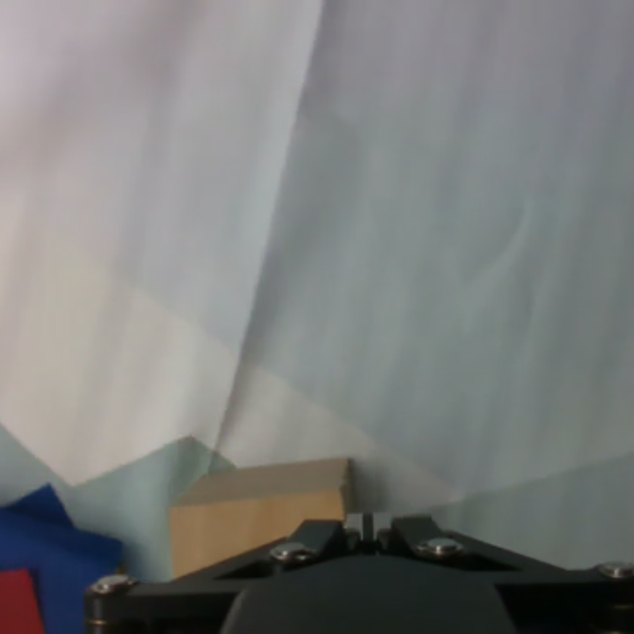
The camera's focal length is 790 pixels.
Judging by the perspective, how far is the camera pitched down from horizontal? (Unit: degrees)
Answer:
87
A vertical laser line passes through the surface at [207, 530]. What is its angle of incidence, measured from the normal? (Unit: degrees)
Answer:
8
